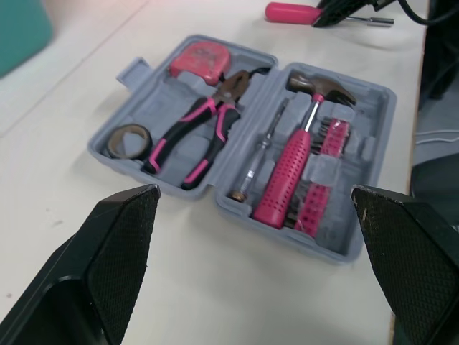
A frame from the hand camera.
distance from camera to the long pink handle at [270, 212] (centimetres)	22
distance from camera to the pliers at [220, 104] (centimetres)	29
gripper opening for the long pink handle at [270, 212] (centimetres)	2
